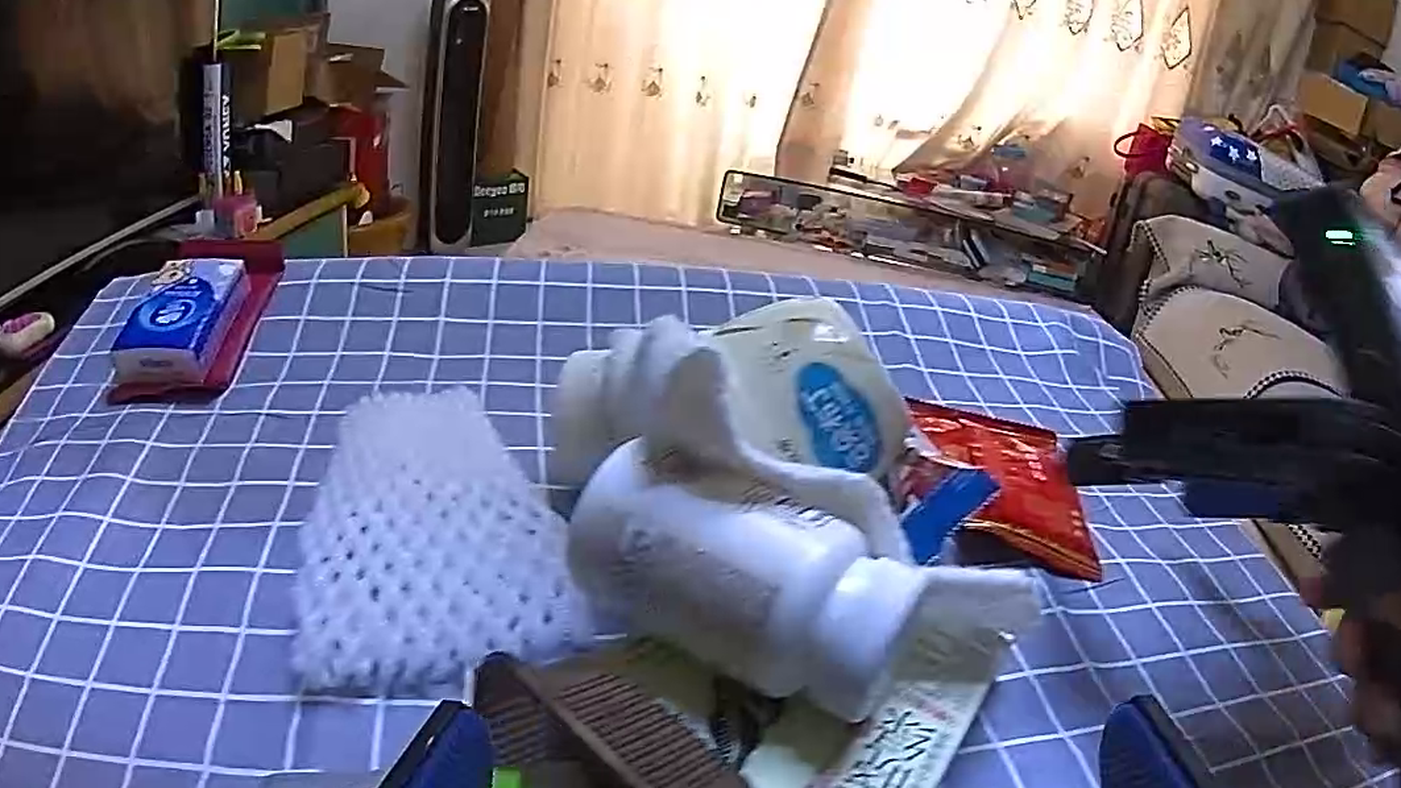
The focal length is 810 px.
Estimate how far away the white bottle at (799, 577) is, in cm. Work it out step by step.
Physical span ≈ 4.4 cm
Edges: (760, 691), (822, 514)
Span in pixels = √((822 - 760)² + (691 - 514)²) = 188 px
Depth = focal length · physical span / span in pixels = 810 · 4.4 / 188 = 19.0 cm
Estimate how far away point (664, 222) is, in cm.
275.2
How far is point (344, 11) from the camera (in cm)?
184.0
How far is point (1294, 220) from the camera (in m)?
0.218
